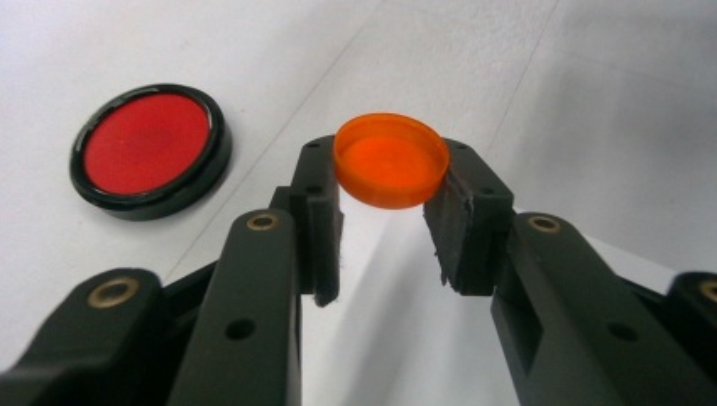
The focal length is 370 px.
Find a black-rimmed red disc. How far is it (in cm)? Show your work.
Position in the image: (153, 144)
Opposite edges: (76, 189), (223, 115)
Size in the image = √((223 - 76)² + (189 - 115)²) = 165 px
Real size ≈ 6.8 cm
Depth = focal length · real size / size in the image = 370 · 6.8 / 165 = 15.2 cm
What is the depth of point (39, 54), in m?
0.215
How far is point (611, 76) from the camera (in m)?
0.187
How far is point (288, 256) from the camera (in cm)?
6.6
